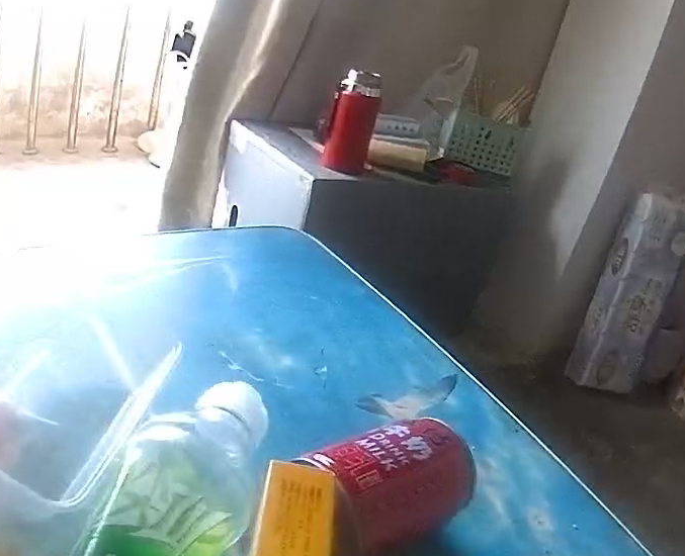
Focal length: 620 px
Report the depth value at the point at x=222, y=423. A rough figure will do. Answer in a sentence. It's roughly 0.3 meters from the lens.
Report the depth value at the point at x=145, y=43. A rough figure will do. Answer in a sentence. It's roughly 2.1 meters from the lens.
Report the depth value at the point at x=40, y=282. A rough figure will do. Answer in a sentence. It's roughly 0.5 meters from the lens.
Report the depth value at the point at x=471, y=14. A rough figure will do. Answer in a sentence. It's roughly 1.4 meters from the lens.
